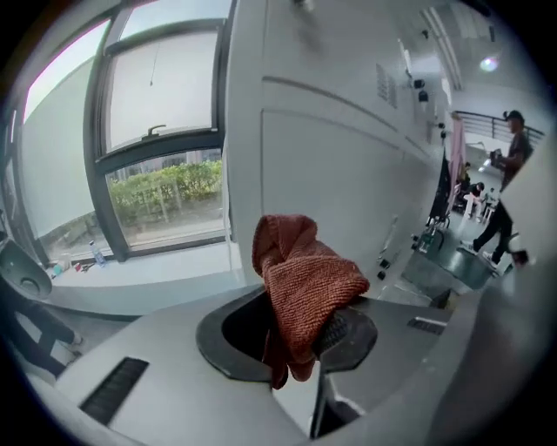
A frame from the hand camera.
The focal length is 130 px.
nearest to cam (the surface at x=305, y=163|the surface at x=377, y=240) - the surface at x=305, y=163
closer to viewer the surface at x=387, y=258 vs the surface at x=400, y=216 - the surface at x=400, y=216
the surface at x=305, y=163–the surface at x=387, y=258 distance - 492 mm
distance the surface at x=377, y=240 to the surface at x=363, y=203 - 160 mm
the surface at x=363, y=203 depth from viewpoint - 213 mm
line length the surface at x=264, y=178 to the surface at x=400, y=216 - 408 mm
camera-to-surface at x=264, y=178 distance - 140 mm
